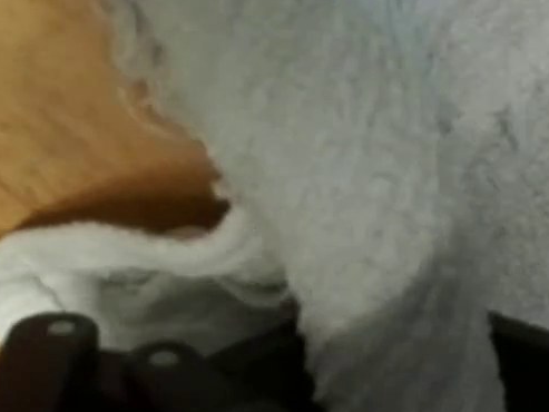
- what depth is the spot at pixel (362, 96) at
[mm] A rough figure will do.
- About 148 millimetres
- Does the towel seen at (538, 52) lie beyond 260 millimetres of the camera?
- No
- What's the z-distance of the spot at pixel (506, 116) from the camera in mm? A rough figure will do.
- About 156 millimetres
- What depth does the camera see the spot at pixel (28, 105) at in mm? A rough figure will do.
- About 152 millimetres
- What's the camera's distance to the spot at pixel (411, 239) in mm? A rough figure will do.
- About 145 millimetres
- Estimate the camera's range to the spot at pixel (257, 143). [mm] A rough figure will do.
- About 149 millimetres
- Depth reading at the spot at pixel (284, 212) in mm? A rough figure will do.
- About 147 millimetres
- Please tell me the depth of the spot at pixel (15, 260) as seen from the camera. [mm] A rough figure will do.
- About 158 millimetres
